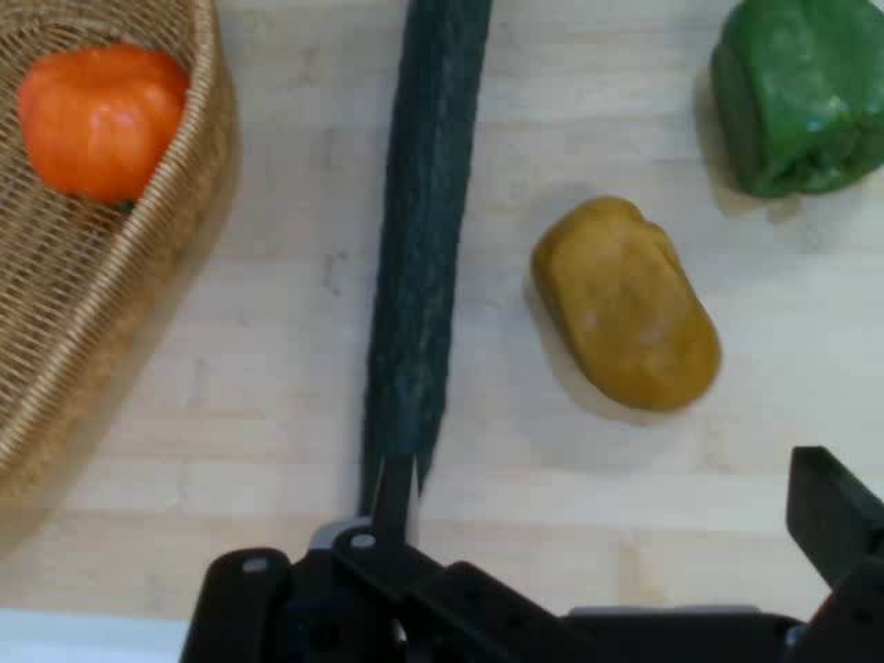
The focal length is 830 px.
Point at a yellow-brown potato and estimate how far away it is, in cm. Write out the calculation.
Position in the image: (630, 303)
Edge pixels: (574, 209), (678, 408)
Size in pixels = √((678 - 574)² + (408 - 209)²) = 225 px
Actual size ≈ 9.1 cm
Depth = focal length × actual size / size in pixels = 830 × 9.1 / 225 = 33.6 cm
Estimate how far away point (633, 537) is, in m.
0.345
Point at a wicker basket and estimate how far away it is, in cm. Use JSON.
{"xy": [98, 359], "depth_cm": 36.2}
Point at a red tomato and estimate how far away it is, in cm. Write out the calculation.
Position in the image: (101, 118)
Edge pixels: (81, 196), (114, 45)
Size in pixels = √((114 - 81)² + (196 - 45)²) = 155 px
Actual size ≈ 7.2 cm
Depth = focal length × actual size / size in pixels = 830 × 7.2 / 155 = 38.6 cm
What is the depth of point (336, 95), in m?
0.429
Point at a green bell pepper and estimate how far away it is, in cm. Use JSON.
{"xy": [801, 90], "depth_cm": 32.6}
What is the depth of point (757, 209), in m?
0.379
